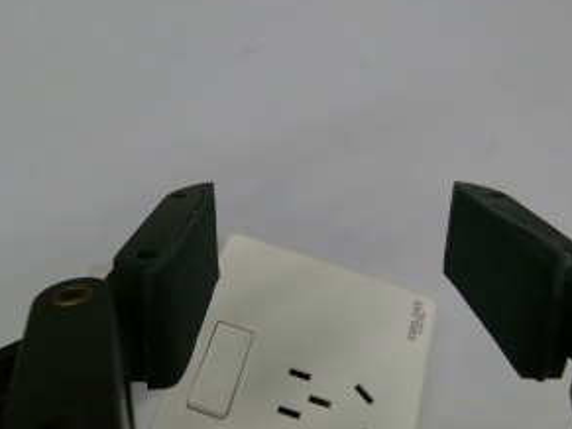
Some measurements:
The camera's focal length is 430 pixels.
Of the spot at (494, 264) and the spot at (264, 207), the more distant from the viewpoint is the spot at (264, 207).
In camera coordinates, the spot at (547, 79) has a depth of 239 mm.
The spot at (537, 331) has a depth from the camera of 76 mm.
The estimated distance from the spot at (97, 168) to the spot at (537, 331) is 189 mm.
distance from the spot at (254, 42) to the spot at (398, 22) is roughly 87 mm
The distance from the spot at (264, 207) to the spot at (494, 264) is 125 mm.
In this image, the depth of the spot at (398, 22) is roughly 250 mm.
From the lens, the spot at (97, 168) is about 202 mm away.
